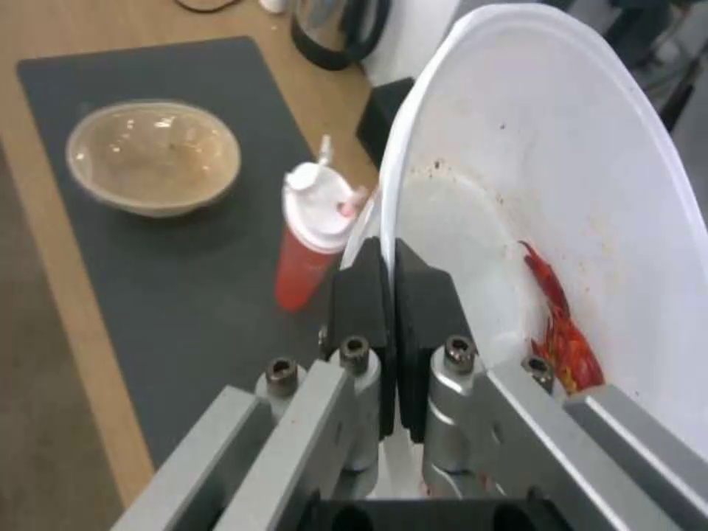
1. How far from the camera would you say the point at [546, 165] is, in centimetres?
21.0cm
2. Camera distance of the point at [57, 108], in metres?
0.546m
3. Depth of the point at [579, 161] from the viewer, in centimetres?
20.4cm
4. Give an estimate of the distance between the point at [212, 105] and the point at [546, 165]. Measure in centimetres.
61.3cm
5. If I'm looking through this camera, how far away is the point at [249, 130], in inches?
26.5in
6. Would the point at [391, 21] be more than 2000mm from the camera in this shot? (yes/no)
no
